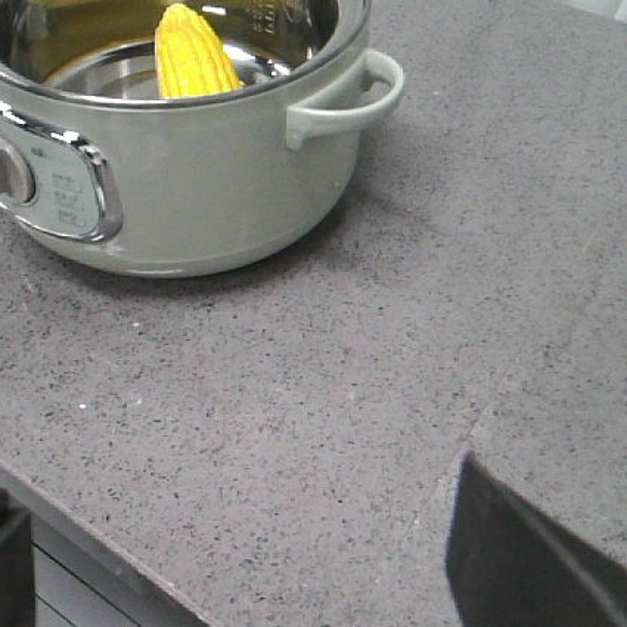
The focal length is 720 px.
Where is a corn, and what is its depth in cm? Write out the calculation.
Position in the image: (192, 65)
Edge pixels: (155, 54), (222, 44)
Span in the image = √((222 - 155)² + (54 - 44)²) = 68 px
Physical span ≈ 4.5 cm
Distance from the camera = focal length × physical span / span in the image = 720 × 4.5 / 68 = 47.6 cm
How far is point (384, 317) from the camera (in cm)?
43.4
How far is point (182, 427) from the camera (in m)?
0.387
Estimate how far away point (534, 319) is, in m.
0.432
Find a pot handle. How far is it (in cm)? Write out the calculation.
Position in the image: (307, 121)
Edge pixels: (289, 148), (398, 65)
Span in the image = √((398 - 289)² + (148 - 65)²) = 137 px
Physical span ≈ 7.1 cm
Distance from the camera = focal length × physical span / span in the image = 720 × 7.1 / 137 = 37.3 cm
